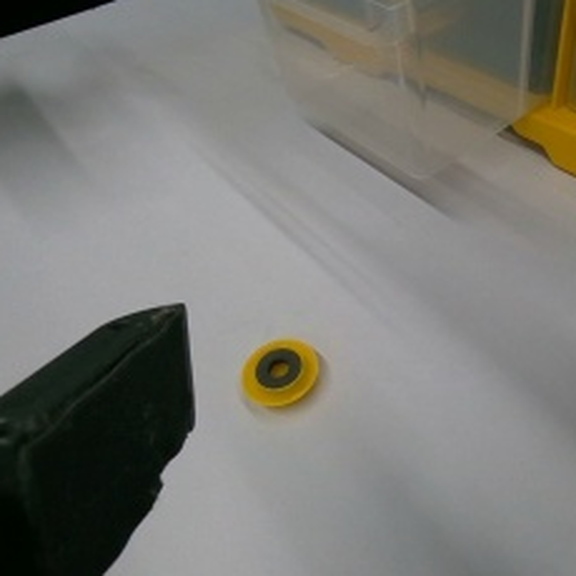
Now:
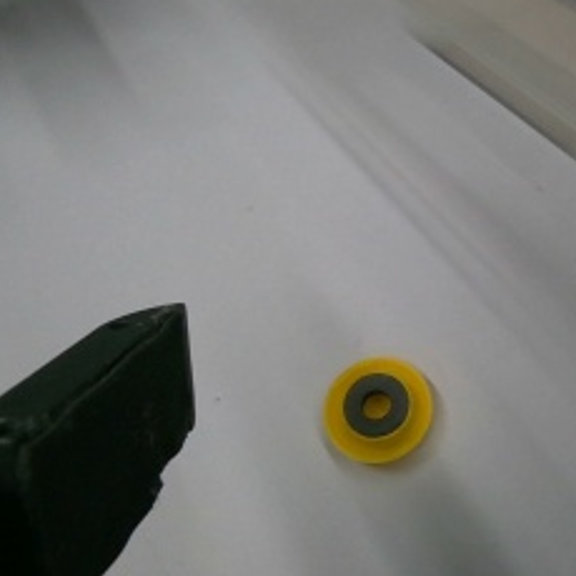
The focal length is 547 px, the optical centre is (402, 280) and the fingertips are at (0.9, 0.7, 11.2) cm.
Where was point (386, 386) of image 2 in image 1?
[287, 357]
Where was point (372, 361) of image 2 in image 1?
[278, 341]
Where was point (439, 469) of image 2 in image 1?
[327, 410]
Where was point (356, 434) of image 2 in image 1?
[264, 388]
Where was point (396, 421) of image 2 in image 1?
[292, 378]
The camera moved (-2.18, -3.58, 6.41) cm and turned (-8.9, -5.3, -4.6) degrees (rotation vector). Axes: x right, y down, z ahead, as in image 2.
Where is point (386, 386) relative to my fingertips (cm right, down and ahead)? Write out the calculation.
Match in image 1: (287, 357)
Lens distortion: small
Corrected for the turn = (287, 357) rotated by (8.9, 5.3, 4.6) degrees = (337, 264)
Shift in y = 264 - 386 = -122 px
Pixels from centre = 264 - 280 = -16 px
Depth = (focal length × move down - pixels from centre × move ahead) / shift = (547 × (-3.58) - (-16) × 6.41) / (-122) = (-1958.26 - (-102.56)) / (-122) = -1855.7 / (-122) = 15.2 cm
Right of the camera = (x - centre x) × depth / focal length = (386 - 402) × 15.2 / 547 = -0.4 cm
Down from the camera = (y - centre y) × depth / focal length = (386 - 280) × 15.2 / 547 = 2.9 cm
From the fingertips = (right, down, depth) - fingertips = (-0.4, 2.9, 15.2) - (0.9, 0.7, 11.2) = (-1.3, 2.2, 4.0) cm
Would closing now pinch that exact spot? no
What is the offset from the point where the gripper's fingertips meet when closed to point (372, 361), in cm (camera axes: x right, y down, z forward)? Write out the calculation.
Match in image 1: (278, 341)
Lens distortion: small
Corrected for the turn = (278, 341) rotated by (8.9, 5.3, 4.6) degrees = (330, 248)
Shift in y = 248 - 361 = -113 px
Pixels from centre = 248 - 280 = -32 px
Depth = (focal length × move down - pixels from centre × move ahead) / shift = (547 × (-3.58) - (-32) × 6.41) / (-113) = (-1958.26 - (-205.12)) / (-113) = -1753.14 / (-113) = 15.5 cm
Right of the camera = (x - centre x) × depth / focal length = (372 - 402) × 15.5 / 547 = -0.9 cm
Down from the camera = (y - centre y) × depth / focal length = (361 - 280) × 15.5 / 547 = 2.3 cm
From the fingertips = (right, down, depth) - fingertips = (-0.9, 2.3, 15.5) - (0.9, 0.7, 11.2) = (-1.8, 1.6, 4.3) cm
Would closing now pinch that exact spot? no
